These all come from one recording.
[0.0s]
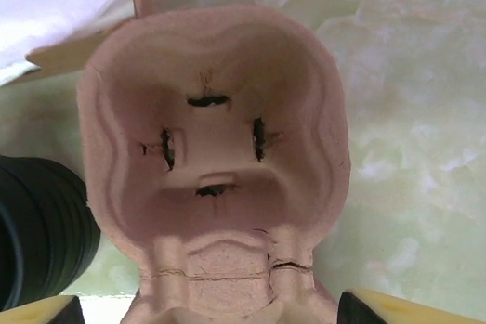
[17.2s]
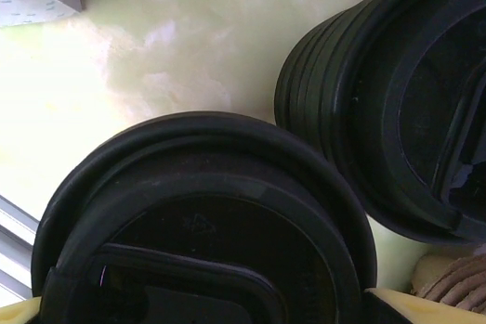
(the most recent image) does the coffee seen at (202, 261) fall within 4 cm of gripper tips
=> Yes
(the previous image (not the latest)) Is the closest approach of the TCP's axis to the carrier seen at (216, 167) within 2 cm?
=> Yes
